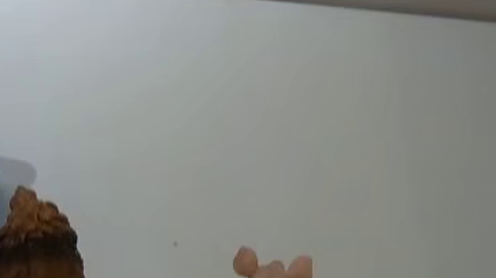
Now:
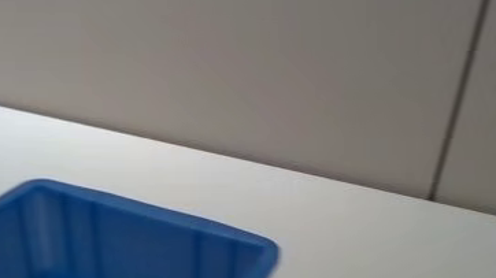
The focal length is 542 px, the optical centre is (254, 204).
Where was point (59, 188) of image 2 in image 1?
out of view
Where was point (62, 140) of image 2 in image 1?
out of view
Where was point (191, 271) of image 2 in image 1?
out of view
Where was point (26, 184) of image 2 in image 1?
out of view
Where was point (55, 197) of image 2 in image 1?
out of view
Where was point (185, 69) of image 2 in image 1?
out of view
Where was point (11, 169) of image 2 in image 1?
out of view
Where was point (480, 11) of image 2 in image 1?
out of view
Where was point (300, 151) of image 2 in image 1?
out of view
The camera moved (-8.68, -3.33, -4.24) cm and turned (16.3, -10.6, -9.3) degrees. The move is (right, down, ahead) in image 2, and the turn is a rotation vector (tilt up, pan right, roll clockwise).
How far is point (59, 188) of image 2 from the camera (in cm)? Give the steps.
In image 1: out of view, so can't triangulate
Depth by eye ~ 35.6 cm
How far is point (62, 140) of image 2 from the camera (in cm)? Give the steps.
In image 1: out of view, so can't triangulate
Depth by eye ~ 59.0 cm
